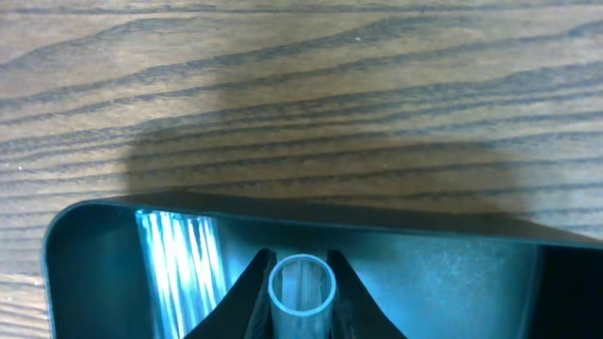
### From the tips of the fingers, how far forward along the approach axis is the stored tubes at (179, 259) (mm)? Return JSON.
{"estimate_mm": 28}

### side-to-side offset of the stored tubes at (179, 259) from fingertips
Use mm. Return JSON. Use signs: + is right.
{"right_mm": -54}

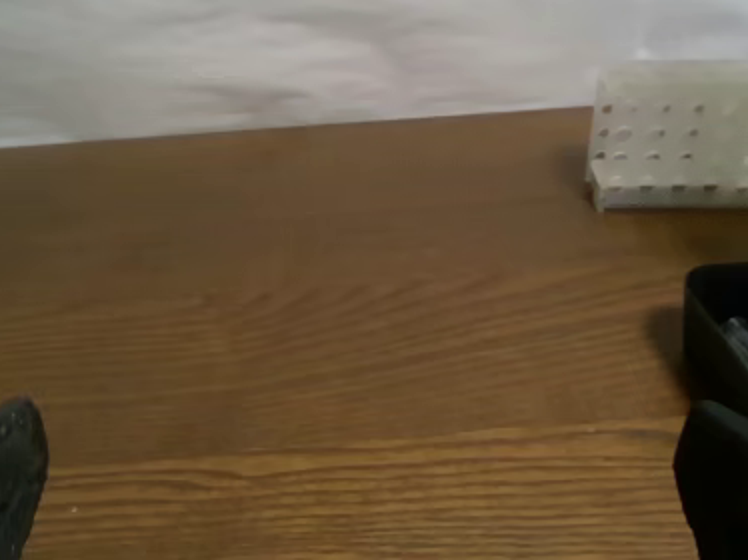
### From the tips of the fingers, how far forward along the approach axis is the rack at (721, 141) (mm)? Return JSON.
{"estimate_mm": 366}

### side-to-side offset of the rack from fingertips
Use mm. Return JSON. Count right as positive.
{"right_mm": 232}

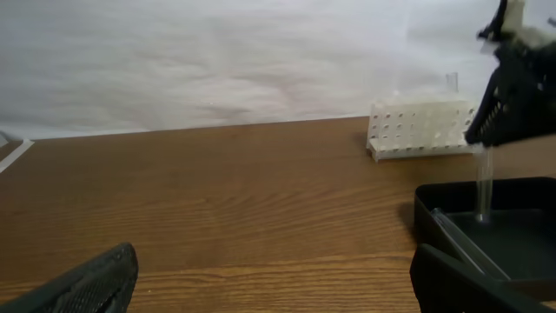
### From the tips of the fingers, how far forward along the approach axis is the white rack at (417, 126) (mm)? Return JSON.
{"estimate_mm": 367}

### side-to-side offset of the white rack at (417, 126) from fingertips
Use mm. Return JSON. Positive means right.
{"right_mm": 210}

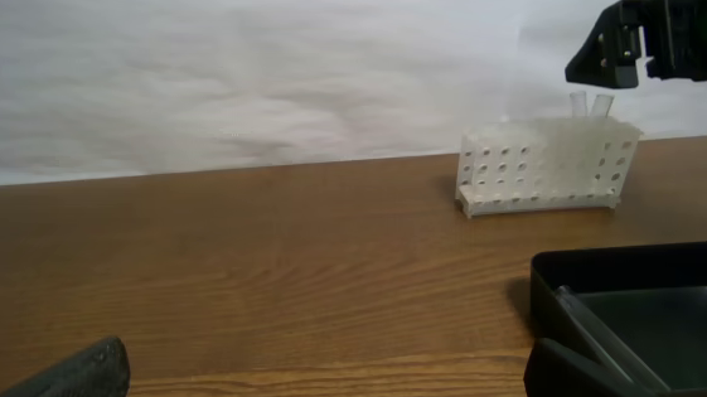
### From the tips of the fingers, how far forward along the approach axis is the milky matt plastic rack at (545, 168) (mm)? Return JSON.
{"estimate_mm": 367}

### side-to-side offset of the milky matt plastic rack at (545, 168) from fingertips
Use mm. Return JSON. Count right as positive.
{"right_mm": 221}

